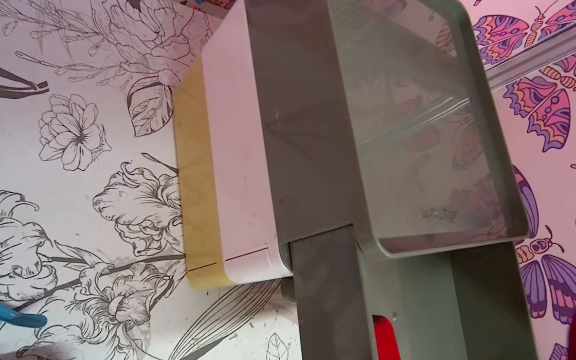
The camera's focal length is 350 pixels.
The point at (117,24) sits 13.8 inches from the camera.
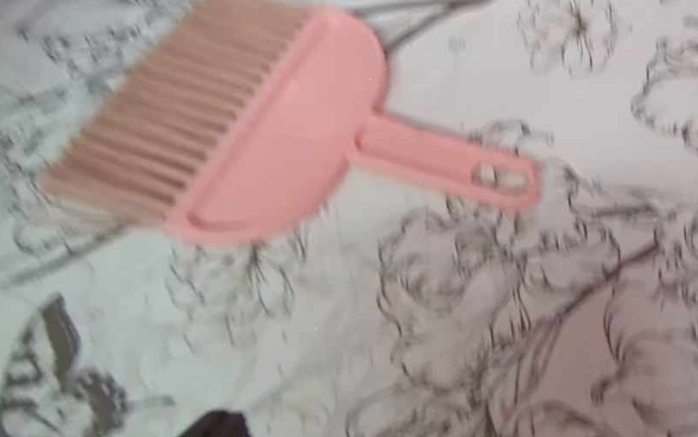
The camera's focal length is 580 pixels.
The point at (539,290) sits 8.3 inches from the camera.
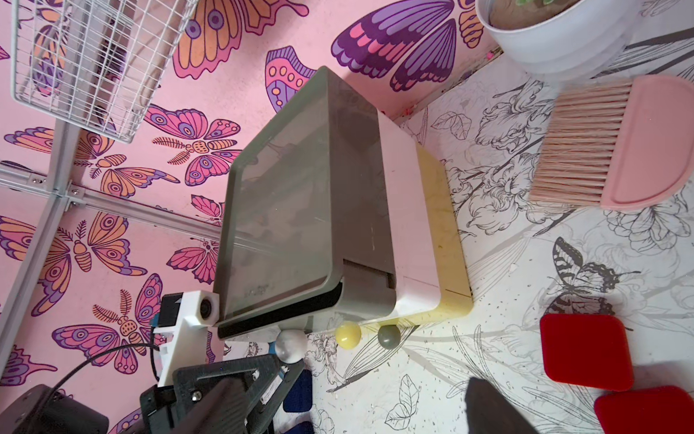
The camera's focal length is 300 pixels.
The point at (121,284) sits 28.2 inches from the camera.
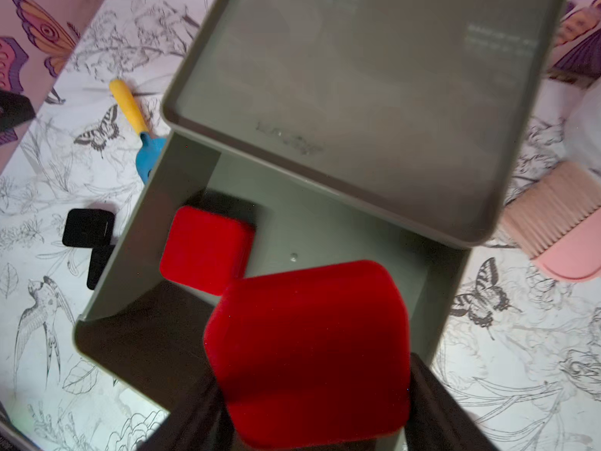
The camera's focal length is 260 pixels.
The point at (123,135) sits 17.3 inches from the camera.
